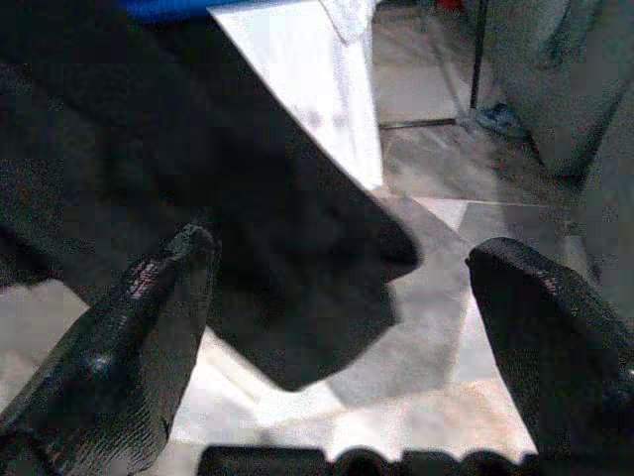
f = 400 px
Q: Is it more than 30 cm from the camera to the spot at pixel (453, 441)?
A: yes
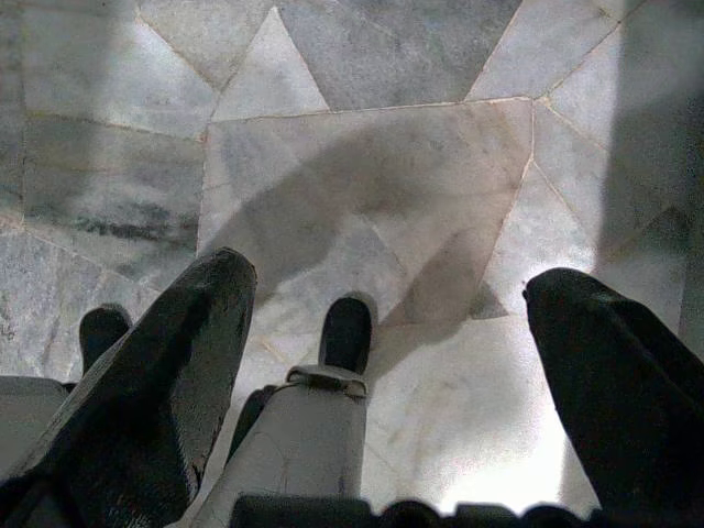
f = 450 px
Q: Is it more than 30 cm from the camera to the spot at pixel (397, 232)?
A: yes
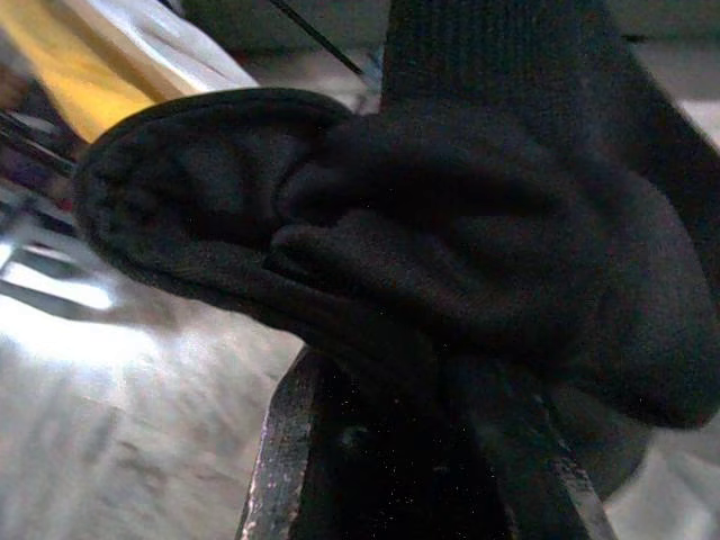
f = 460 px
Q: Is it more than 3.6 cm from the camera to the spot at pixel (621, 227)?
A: yes
